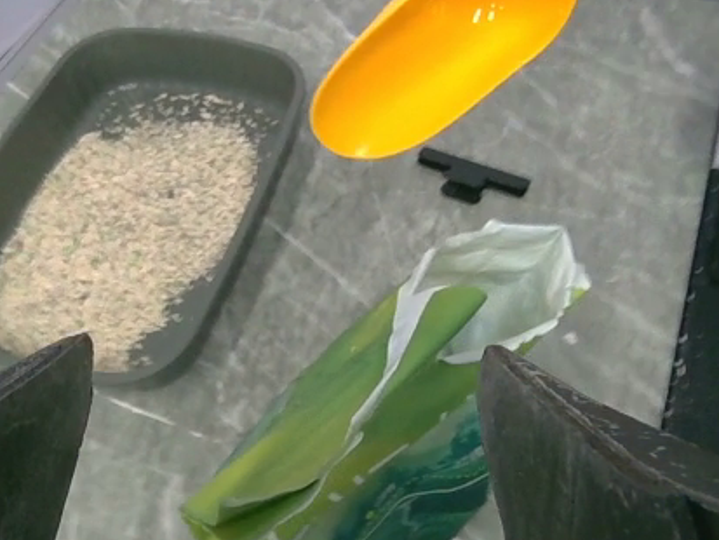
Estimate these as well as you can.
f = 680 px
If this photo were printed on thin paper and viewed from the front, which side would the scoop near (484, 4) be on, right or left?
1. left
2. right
2.

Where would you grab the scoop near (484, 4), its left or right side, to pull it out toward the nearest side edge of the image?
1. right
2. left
1.

